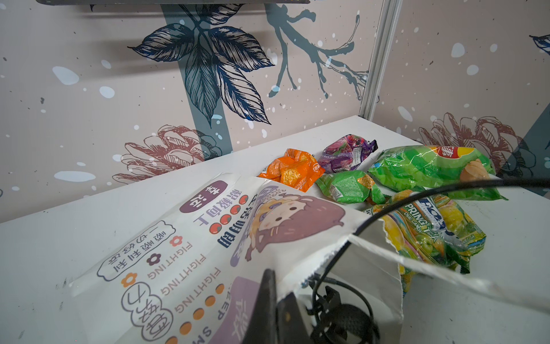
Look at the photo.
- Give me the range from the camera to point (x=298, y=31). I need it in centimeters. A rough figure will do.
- The depth is 54 cm.
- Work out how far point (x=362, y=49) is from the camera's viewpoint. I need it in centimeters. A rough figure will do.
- Depth: 66 cm.
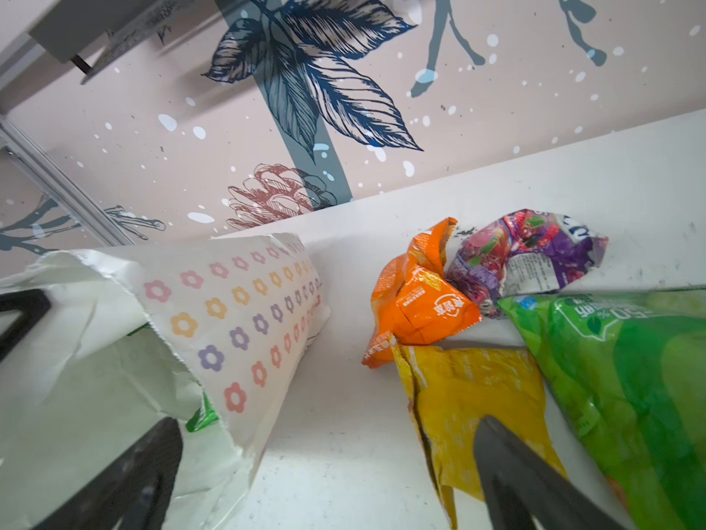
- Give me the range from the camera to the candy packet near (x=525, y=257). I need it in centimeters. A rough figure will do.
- The depth is 26 cm.
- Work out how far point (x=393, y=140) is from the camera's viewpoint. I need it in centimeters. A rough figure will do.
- Depth: 51 cm.
